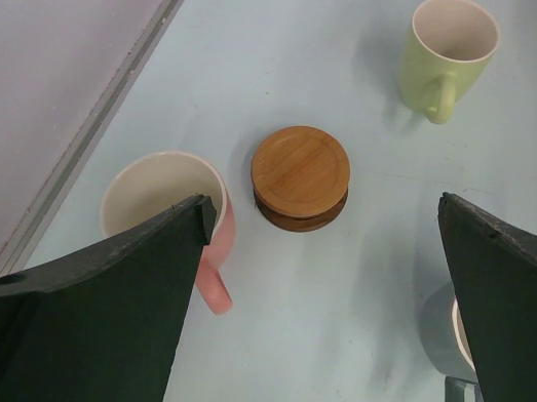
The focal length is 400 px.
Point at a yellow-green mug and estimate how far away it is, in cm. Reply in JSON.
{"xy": [452, 40], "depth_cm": 40.3}
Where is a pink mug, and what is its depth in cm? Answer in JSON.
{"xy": [162, 178], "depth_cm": 29.8}
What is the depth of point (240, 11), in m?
0.494
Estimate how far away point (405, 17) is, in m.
0.503
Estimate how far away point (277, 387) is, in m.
0.312
